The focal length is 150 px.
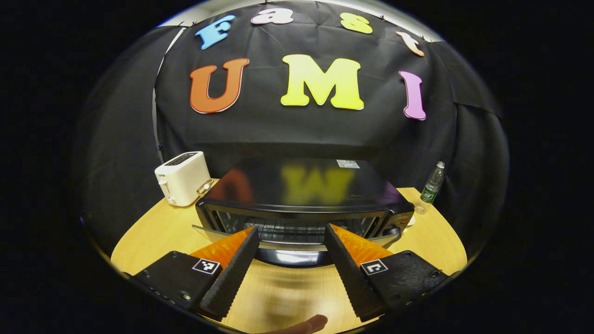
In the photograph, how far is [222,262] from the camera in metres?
0.075

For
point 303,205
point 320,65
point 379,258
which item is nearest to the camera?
point 379,258

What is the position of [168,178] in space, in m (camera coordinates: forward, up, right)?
(0.315, -0.030, -0.371)

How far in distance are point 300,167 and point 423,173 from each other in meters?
0.743

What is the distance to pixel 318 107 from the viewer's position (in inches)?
20.01

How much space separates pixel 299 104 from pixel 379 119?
33.3cm

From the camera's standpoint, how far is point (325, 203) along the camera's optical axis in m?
0.183

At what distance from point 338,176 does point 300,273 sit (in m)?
0.235

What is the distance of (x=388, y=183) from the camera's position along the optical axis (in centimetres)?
23.1

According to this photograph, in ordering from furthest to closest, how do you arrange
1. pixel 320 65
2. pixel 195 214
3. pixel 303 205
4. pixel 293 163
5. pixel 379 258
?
pixel 320 65
pixel 195 214
pixel 293 163
pixel 303 205
pixel 379 258

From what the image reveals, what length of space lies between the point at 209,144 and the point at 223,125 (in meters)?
0.108

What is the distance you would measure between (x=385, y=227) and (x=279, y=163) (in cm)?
24.1

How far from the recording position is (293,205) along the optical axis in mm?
178

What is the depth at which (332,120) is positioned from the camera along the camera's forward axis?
520 mm

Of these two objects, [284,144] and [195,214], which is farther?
[284,144]

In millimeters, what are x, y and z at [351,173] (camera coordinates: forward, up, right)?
(269, -8, 106)

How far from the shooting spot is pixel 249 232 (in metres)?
0.133

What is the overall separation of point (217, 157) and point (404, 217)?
2.123 feet

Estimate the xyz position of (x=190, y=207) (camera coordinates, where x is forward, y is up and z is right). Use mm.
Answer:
(386, -140, -345)

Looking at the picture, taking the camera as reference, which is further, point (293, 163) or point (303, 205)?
point (293, 163)

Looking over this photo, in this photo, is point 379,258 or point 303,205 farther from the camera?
point 303,205

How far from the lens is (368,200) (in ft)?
0.612

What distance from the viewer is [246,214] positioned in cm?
17.2
